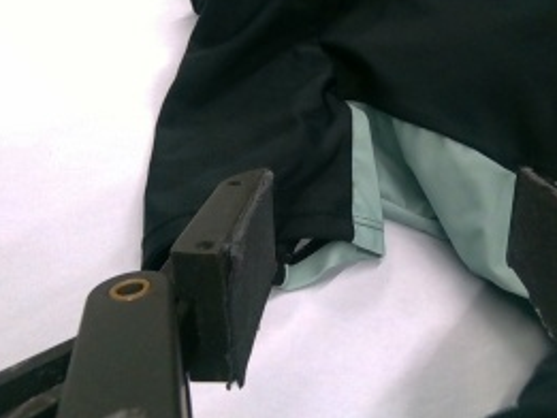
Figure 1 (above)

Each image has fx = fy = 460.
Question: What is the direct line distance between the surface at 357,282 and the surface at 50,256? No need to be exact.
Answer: around 12 centimeters

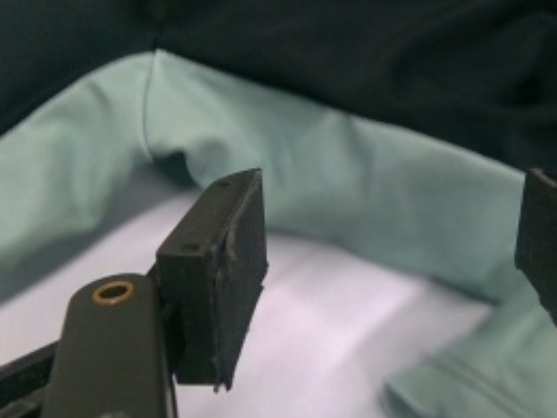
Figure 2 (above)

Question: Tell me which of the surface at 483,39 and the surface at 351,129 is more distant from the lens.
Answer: the surface at 483,39

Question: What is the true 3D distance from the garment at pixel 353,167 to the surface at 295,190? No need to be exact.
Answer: around 2 centimeters

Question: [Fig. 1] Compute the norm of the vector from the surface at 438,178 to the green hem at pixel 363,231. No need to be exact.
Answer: around 5 centimeters

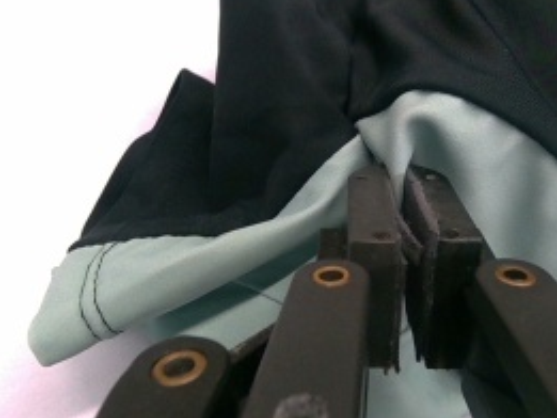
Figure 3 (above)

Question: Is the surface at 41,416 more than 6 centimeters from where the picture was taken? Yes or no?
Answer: yes

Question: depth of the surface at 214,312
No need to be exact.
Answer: around 13 centimeters

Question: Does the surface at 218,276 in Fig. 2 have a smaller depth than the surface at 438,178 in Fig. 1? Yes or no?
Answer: yes

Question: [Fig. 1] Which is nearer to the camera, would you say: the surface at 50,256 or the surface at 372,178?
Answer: the surface at 50,256

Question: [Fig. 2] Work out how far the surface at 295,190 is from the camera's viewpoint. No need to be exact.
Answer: around 14 centimeters

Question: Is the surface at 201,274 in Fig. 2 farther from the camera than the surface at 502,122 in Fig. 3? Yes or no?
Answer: no

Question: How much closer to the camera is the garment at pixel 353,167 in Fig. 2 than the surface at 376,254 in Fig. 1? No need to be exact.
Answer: 8 centimeters

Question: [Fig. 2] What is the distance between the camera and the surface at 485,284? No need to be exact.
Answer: around 15 centimeters

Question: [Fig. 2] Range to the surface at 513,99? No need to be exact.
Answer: around 14 centimeters

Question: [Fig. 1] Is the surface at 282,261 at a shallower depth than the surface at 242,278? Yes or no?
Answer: no

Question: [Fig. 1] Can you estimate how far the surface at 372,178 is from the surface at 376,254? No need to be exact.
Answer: around 4 centimeters

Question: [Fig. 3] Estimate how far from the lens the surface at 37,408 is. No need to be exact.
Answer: around 13 centimeters

